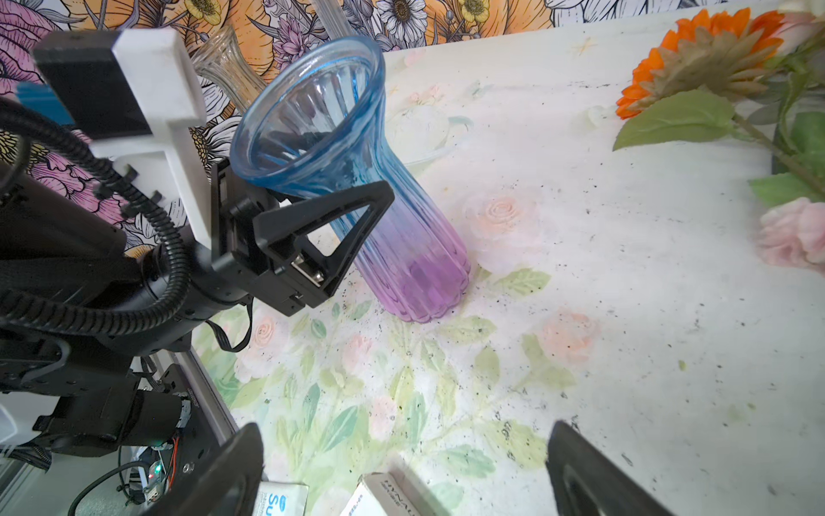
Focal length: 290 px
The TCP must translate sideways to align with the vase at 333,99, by 4.6 cm to the left.
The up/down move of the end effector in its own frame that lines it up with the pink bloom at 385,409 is 16.3 cm down.
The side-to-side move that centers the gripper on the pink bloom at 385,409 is 1.7 cm to the left.
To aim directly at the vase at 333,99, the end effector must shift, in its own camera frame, up.
